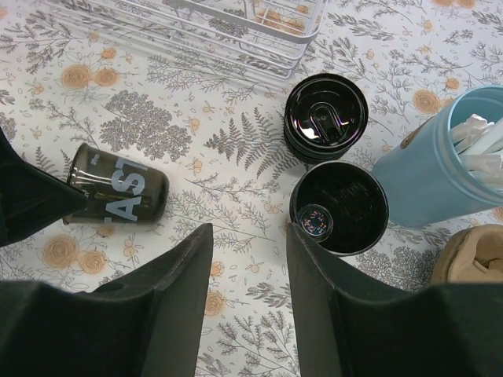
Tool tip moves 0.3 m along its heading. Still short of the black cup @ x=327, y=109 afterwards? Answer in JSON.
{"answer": false}

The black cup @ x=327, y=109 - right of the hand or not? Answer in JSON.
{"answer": true}

